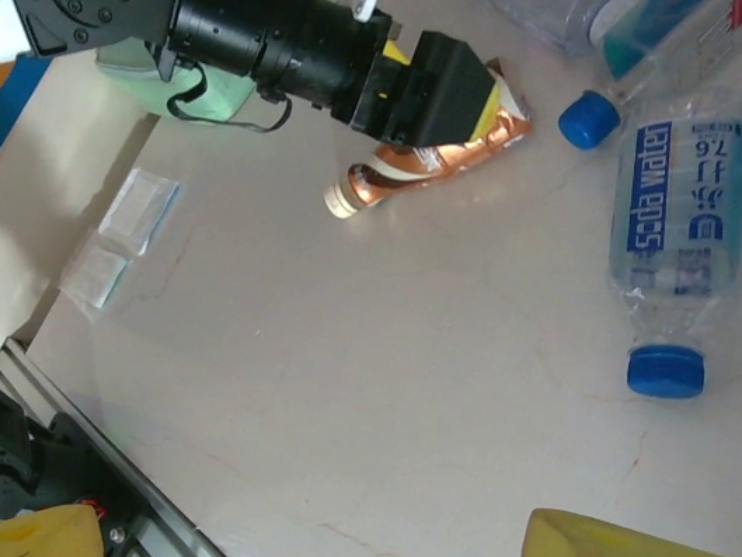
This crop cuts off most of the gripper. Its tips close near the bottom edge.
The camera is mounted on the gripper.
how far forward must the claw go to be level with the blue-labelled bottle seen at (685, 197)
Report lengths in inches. Looks like 8.1 inches.
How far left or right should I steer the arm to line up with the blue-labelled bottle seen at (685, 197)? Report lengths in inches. My estimate is 7.3 inches to the right.
